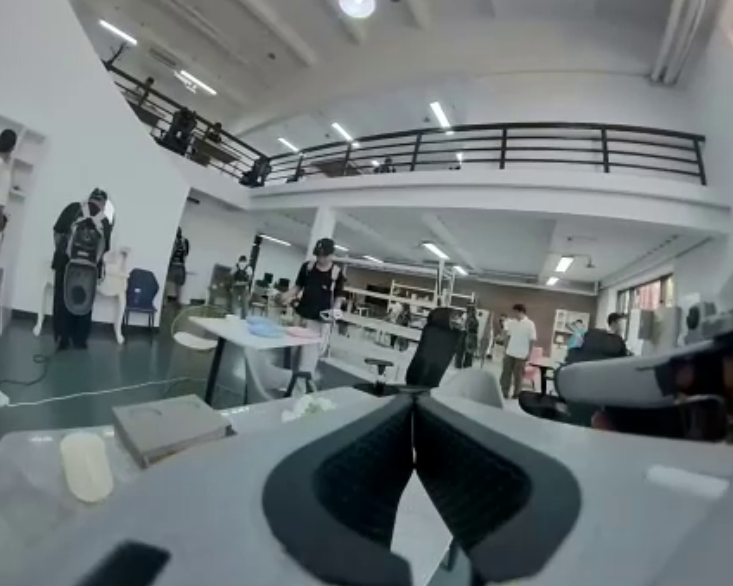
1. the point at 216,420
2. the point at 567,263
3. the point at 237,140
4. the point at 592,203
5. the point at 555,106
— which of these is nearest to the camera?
the point at 216,420

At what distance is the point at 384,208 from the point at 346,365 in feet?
8.391

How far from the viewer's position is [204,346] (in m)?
2.074

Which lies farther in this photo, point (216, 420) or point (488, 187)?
point (488, 187)

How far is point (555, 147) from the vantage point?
2.497m

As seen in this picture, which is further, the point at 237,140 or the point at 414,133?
the point at 237,140

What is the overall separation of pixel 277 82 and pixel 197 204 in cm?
385.1

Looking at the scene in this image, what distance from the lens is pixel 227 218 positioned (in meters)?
5.993

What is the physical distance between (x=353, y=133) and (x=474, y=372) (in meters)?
7.512

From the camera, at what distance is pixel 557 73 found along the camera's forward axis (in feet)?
8.528

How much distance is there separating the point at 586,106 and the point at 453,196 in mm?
2531

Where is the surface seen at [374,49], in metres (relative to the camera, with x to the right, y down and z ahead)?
(-0.040, -5.090, 4.186)

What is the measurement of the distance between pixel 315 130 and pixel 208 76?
3494 mm

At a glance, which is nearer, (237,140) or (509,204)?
(509,204)

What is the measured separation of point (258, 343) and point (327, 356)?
3139mm

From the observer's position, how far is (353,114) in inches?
238.23

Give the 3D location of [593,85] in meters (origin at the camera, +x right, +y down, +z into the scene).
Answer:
(3.299, -3.117, 2.272)

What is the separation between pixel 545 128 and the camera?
2.607m

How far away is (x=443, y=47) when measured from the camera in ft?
11.393

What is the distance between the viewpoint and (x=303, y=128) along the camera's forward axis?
699.1 centimetres

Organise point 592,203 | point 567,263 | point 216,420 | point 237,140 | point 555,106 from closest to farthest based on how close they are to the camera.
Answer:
1. point 216,420
2. point 592,203
3. point 555,106
4. point 567,263
5. point 237,140

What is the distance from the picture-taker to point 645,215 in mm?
1776

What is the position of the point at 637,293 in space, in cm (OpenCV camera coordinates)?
(613.6, 14.5, 409.4)
